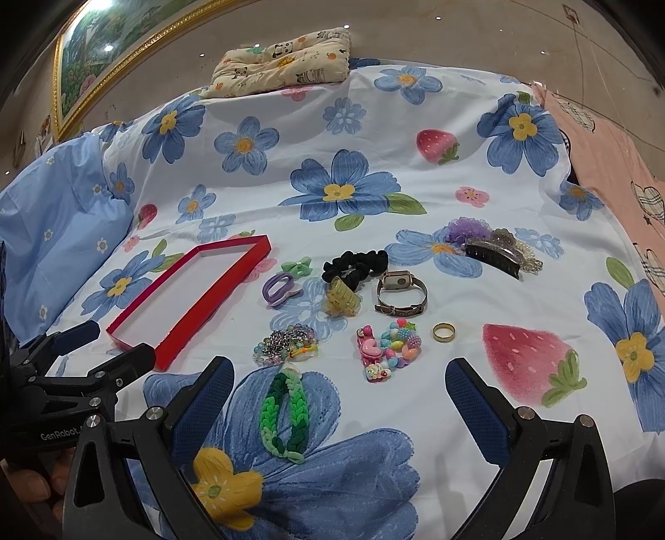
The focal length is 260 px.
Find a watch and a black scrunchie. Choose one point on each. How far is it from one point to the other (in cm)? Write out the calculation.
Watch: pixel (400, 280), depth ≈ 30.1 cm
Black scrunchie: pixel (361, 263), depth ≈ 32.5 cm
Gap in the image plane ≈ 5.0 cm
Depth gap = 32.5 − 30.1 = 2.4 cm
Distance = √(gap in the image plane² + depth gap²) = √(5.0² + 2.4²) = 5.5 cm
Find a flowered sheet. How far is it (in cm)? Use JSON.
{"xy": [402, 160], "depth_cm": 58.1}
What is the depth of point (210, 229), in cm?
57.2
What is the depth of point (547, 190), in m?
0.416
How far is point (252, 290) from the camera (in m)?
0.354
